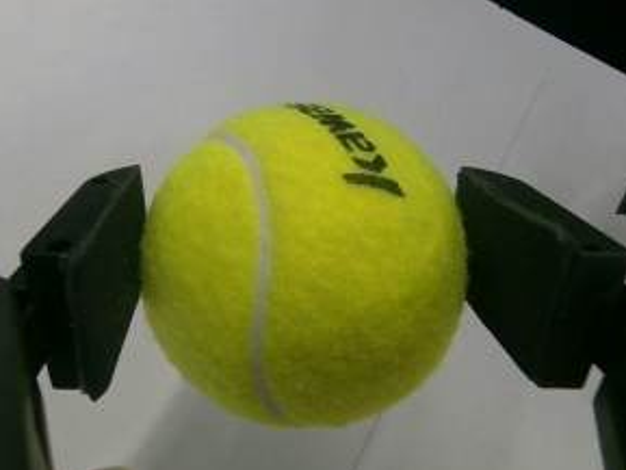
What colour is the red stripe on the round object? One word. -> White
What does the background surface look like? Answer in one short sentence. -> It is a plain, pale grey surface with a thin dark line across it.
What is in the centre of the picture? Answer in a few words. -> A yellow tennis ball
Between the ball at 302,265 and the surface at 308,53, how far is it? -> 248 mm
